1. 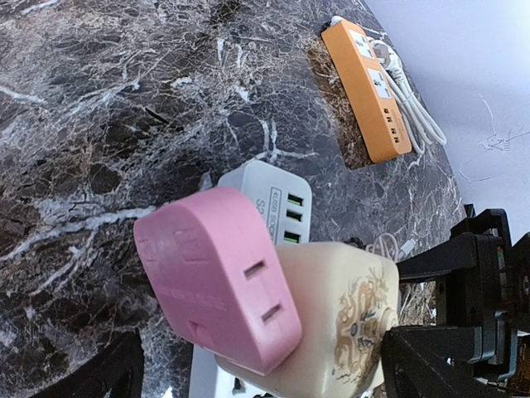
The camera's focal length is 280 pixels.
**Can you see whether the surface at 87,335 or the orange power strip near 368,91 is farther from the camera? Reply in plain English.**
Seen from the camera, of the surface at 87,335 and the orange power strip near 368,91 the further one is the orange power strip near 368,91.

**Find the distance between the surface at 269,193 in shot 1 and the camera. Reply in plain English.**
By my estimate, the surface at 269,193 in shot 1 is 153 mm from the camera.

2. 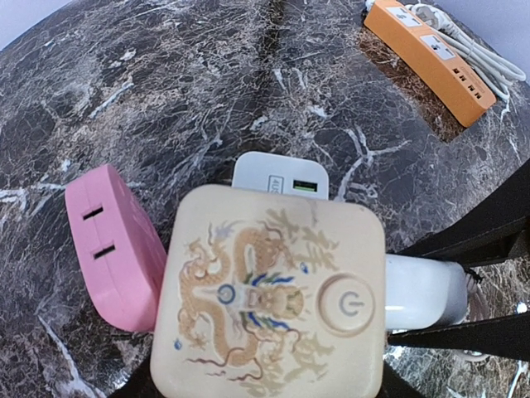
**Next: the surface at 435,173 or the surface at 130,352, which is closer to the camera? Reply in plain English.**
Of the surface at 435,173 and the surface at 130,352, the one in front from the camera's view is the surface at 130,352.

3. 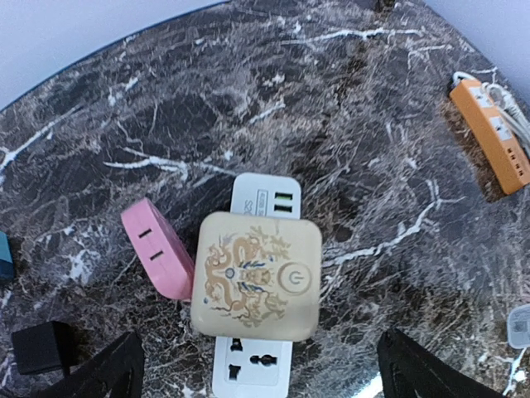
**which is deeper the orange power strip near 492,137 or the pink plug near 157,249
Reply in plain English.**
Of the orange power strip near 492,137 and the pink plug near 157,249, the more distant from the viewpoint is the orange power strip.

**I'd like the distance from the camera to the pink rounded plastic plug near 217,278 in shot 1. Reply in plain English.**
Along the camera's viewing axis, the pink rounded plastic plug near 217,278 in shot 1 is 68 mm out.

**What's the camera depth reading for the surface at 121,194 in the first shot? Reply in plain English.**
From where the picture was taken, the surface at 121,194 in the first shot is about 136 mm away.

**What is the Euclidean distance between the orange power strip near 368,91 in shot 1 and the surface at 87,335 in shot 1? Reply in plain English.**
distance from the orange power strip near 368,91 in shot 1 to the surface at 87,335 in shot 1 is roughly 296 mm

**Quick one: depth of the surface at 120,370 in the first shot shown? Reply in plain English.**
Along the camera's viewing axis, the surface at 120,370 in the first shot shown is 73 mm out.

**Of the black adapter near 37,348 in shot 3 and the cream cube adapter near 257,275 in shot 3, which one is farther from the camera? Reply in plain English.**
For the cream cube adapter near 257,275 in shot 3 versus the black adapter near 37,348 in shot 3, the deeper object is the black adapter.

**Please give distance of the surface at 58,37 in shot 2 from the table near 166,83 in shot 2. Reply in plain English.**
A string stretched from the surface at 58,37 in shot 2 to the table near 166,83 in shot 2 would measure 157 mm.

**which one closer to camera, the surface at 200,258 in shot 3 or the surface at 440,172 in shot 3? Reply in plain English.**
Of the surface at 200,258 in shot 3 and the surface at 440,172 in shot 3, the one in front from the camera's view is the surface at 200,258 in shot 3.

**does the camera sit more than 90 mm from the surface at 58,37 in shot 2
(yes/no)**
Yes.

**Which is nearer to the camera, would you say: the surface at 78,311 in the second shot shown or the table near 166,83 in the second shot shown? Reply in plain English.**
Measured from the camera, the closer of the surface at 78,311 in the second shot shown and the table near 166,83 in the second shot shown is the surface at 78,311 in the second shot shown.

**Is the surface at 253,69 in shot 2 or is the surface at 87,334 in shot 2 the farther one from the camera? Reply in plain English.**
Between the surface at 253,69 in shot 2 and the surface at 87,334 in shot 2, the one lying at greater depth is the surface at 253,69 in shot 2.

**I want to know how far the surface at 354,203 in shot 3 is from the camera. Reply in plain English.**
The estimated depth of the surface at 354,203 in shot 3 from the camera is 238 mm.

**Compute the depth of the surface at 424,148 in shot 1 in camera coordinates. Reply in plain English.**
The surface at 424,148 in shot 1 sits 361 mm from the camera.

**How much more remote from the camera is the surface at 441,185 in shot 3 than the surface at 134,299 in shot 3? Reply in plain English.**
Taking the surface at 134,299 in shot 3 as the reference, the surface at 441,185 in shot 3 is farther away by 61 mm.

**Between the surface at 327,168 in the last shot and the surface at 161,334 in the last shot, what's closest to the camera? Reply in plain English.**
Comparing the surface at 327,168 in the last shot and the surface at 161,334 in the last shot, the smaller distance from the camera belongs to the surface at 161,334 in the last shot.

